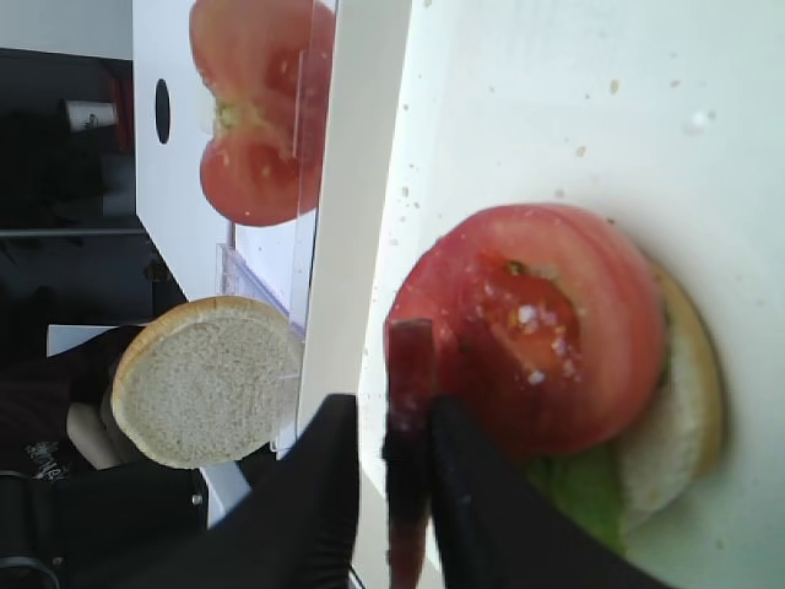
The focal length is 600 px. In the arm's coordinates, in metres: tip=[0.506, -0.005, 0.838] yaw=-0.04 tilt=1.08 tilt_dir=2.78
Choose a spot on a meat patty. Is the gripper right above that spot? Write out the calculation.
Meat patty: at (410, 367)
Going straight down, the gripper lands at: (523, 414)
Offset right in the image ≈ 0.008 m (measured in the arm's xy plane; from this camera angle, the point appears left of the landing spot)
Offset up in the image ≈ 0.017 m
Image right, in the arm's axes = (cos(yaw), sin(yaw)) = (cos(-0.04), sin(-0.04)) = (0.999, -0.040)
Image up, in the arm's axes = (-sin(yaw), cos(yaw)) = (0.040, 0.999)
Move = offset right * image right + offset up * image up = 0.008 * (0.999, -0.040) + 0.017 * (0.040, 0.999) = (0.009, 0.017) m
Target = tip + move = (0.506, -0.005) + (0.009, 0.017) = (0.515, 0.012) m
Distance to move = sqrt(0.009^2 + 0.017^2) = 0.019 m
Lined up (within 0.02 m)? 0.019 < 0.02, so yes
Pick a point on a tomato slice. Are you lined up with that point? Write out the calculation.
Tomato slice: at (578, 325)
Going straight down, the gripper lands at: (523, 414)
Offset right in the image ≈ 0.013 m
Offset up in the image ≈ 0.023 m
Image right, in the arm's axes = (cos(yaw), sin(yaw)) = (cos(-0.04), sin(-0.04)) = (0.999, -0.040)
Image up, in the arm's axes = (-sin(yaw), cos(yaw)) = (0.040, 0.999)
Move = offset right * image right + offset up * image up = 0.013 * (0.999, -0.040) + 0.023 * (0.040, 0.999) = (0.014, 0.022) m
Target = tip + move = (0.506, -0.005) + (0.014, 0.022) = (0.520, 0.017) m
Distance to move = sqrt(0.014^2 + 0.022^2) = 0.026 m
Lined up (within 0.02 m)? 0.026 >= 0.02, so no
